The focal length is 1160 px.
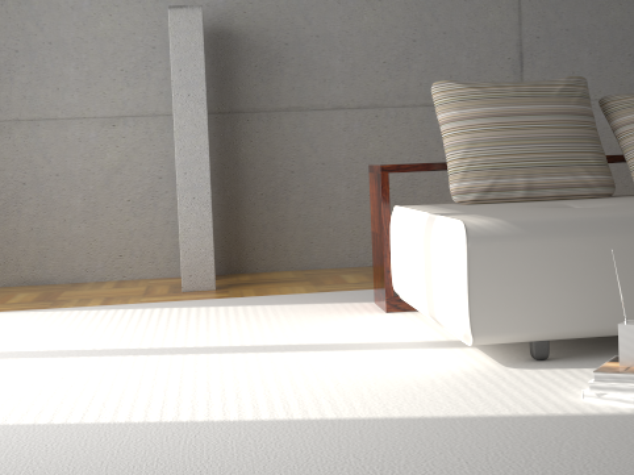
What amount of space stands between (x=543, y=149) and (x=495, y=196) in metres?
0.33

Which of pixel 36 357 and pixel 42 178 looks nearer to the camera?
pixel 36 357

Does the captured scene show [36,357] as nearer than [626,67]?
Yes

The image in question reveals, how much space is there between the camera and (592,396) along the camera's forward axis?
3.45 m

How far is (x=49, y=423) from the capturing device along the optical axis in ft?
11.8

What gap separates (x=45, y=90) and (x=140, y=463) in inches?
202

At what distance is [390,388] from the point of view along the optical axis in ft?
12.5

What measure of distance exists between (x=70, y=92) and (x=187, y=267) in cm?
163

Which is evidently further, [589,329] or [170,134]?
[170,134]

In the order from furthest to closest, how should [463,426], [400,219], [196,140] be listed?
[196,140] > [400,219] > [463,426]

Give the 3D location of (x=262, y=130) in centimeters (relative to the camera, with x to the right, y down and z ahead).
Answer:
(-37, -72, 790)

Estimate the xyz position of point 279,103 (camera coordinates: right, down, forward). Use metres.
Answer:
(-0.25, -0.91, 7.90)

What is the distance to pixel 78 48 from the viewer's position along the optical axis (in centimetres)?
776

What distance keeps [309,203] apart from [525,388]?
14.4ft

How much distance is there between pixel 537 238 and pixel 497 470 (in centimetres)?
142

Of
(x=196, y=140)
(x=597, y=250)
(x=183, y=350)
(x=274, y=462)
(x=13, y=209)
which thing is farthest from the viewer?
(x=13, y=209)

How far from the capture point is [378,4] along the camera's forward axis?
7924mm

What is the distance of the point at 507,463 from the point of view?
2.83 m

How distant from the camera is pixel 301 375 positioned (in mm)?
4127

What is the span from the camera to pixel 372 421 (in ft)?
11.0

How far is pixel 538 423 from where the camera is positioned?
10.6ft

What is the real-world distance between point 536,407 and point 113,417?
4.20 feet

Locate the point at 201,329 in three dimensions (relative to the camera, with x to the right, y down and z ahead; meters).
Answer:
(-0.52, 0.42, 5.39)
